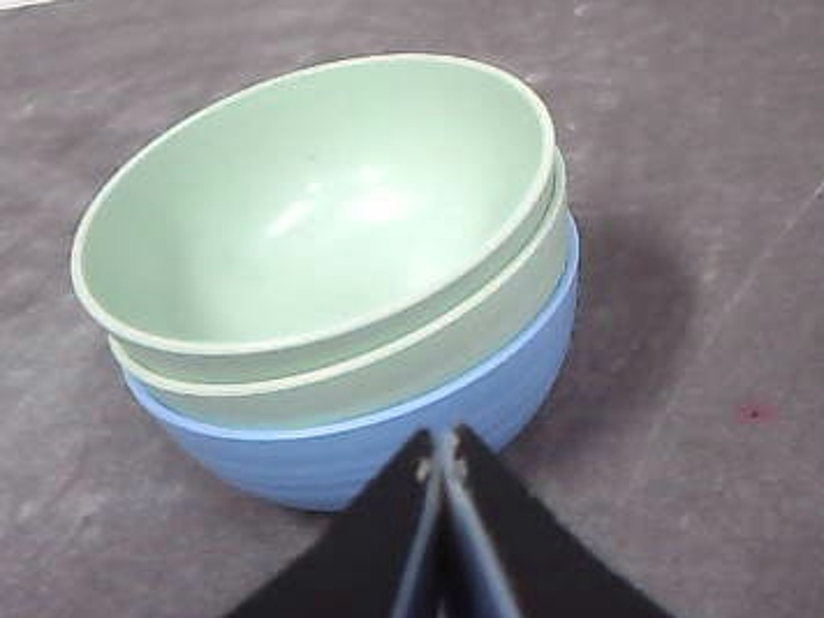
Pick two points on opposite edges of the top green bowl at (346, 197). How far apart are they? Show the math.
Physical size ≈ 12.7 cm
Edges: (87, 307), (549, 122)
Size in the image = √((549 − 87)² + (307 − 122)²) = 498 px
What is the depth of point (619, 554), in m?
0.270
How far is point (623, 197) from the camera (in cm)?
41.0
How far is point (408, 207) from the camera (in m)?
0.368
